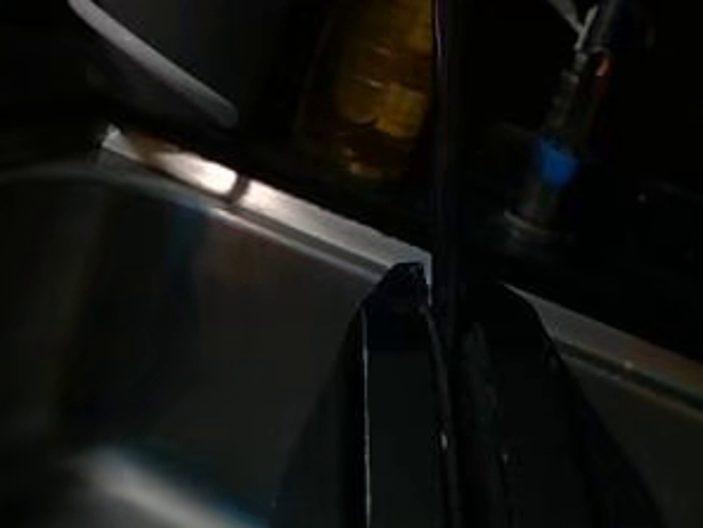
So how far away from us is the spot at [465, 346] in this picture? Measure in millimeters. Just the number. 89
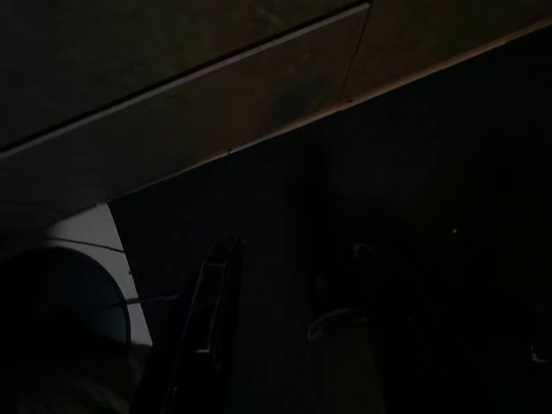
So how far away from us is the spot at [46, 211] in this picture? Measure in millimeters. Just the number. 572
